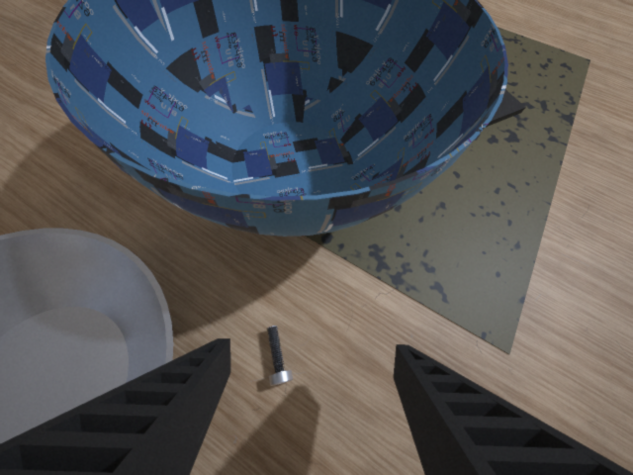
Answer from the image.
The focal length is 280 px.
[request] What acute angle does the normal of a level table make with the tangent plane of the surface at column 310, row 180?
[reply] about 90°
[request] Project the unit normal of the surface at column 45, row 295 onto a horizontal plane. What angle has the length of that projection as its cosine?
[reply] about 49°
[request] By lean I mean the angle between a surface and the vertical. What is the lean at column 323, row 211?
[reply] about 4°
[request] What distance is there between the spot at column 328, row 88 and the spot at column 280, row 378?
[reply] about 7.5 inches
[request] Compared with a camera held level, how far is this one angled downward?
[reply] about 64°
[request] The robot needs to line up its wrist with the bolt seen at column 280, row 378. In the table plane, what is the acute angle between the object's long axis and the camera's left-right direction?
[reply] about 76°
